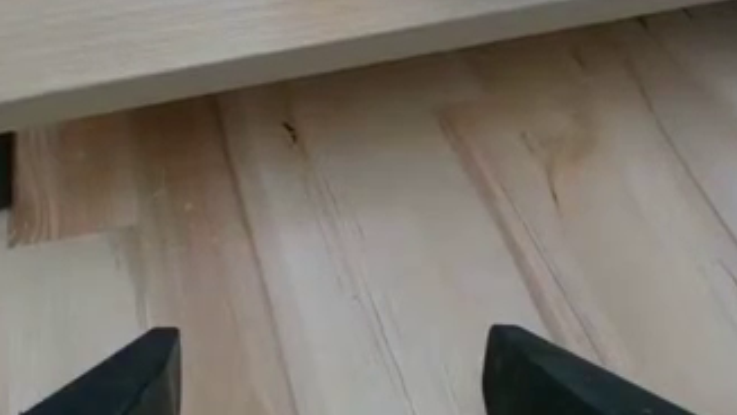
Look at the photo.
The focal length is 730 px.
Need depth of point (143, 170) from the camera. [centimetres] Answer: 25.3
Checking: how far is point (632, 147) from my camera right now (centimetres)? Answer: 27.3
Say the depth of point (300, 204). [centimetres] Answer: 24.8
